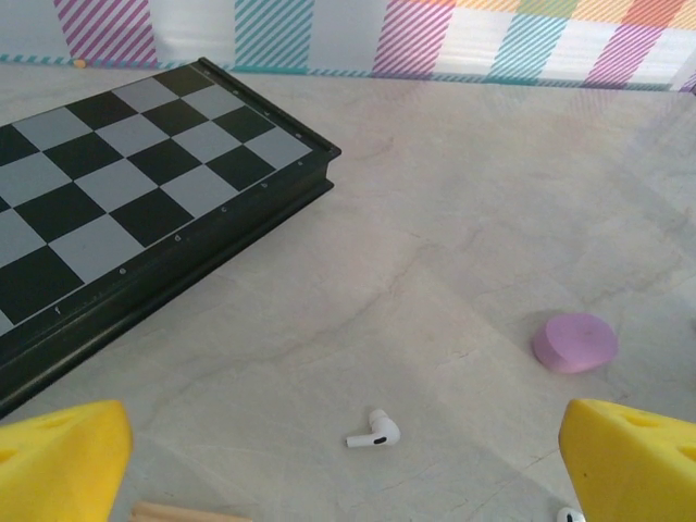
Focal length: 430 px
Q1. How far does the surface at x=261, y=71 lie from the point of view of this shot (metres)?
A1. 0.526 m.

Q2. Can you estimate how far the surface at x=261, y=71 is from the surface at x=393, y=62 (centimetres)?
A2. 17.2 cm.

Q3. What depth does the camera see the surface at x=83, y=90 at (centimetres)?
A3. 41.7 cm.

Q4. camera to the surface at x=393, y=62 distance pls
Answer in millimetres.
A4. 558 mm.

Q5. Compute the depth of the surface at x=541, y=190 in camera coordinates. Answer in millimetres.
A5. 453 mm.

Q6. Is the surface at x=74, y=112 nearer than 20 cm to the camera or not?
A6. No.

